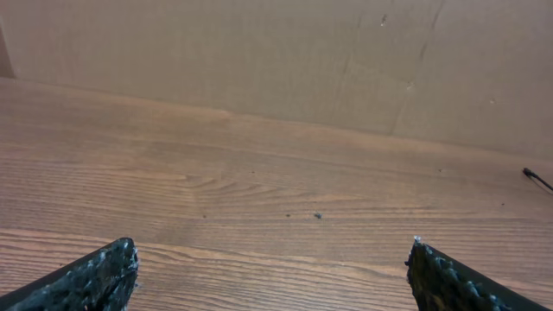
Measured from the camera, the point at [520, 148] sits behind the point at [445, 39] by 0.125 m.
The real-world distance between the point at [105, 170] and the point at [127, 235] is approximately 0.129 m.
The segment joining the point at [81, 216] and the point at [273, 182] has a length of 0.238 m.
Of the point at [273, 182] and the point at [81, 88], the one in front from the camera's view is the point at [273, 182].
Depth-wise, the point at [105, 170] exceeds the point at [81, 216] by 0.073 m.
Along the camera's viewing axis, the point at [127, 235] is 0.295 m out.
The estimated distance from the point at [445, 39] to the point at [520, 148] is 0.358 m.
